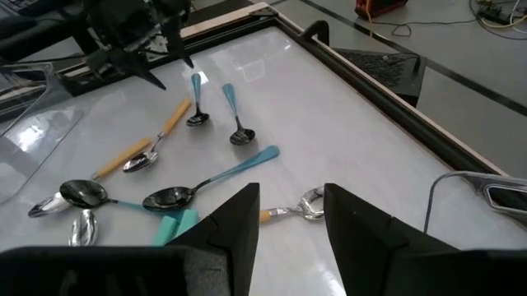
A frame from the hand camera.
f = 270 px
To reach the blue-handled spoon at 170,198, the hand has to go left.
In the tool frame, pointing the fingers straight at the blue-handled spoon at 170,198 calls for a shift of 138 millimetres to the left and 129 millimetres down.
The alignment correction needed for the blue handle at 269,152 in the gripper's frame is 7 millimetres to the left and 91 millimetres down.
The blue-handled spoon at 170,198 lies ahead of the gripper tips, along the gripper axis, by 211 millimetres.
